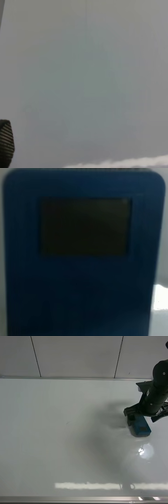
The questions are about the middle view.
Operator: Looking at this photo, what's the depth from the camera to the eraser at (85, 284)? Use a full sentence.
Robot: Seen from the camera, the eraser at (85, 284) lies at a depth of 107 mm.
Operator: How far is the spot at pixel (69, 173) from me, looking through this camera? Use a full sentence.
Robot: Looking through the camera, the spot at pixel (69, 173) is about 97 mm away.
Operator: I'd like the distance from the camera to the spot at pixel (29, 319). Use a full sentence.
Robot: Along the camera's viewing axis, the spot at pixel (29, 319) is 110 mm out.
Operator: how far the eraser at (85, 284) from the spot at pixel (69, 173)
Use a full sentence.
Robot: Measured point to point, the eraser at (85, 284) and the spot at pixel (69, 173) are 37 mm apart.
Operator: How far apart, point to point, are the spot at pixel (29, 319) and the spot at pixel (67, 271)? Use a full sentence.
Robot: The segment joining the spot at pixel (29, 319) and the spot at pixel (67, 271) has a length of 22 mm.
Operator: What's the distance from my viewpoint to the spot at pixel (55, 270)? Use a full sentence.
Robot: Looking through the camera, the spot at pixel (55, 270) is about 105 mm away.
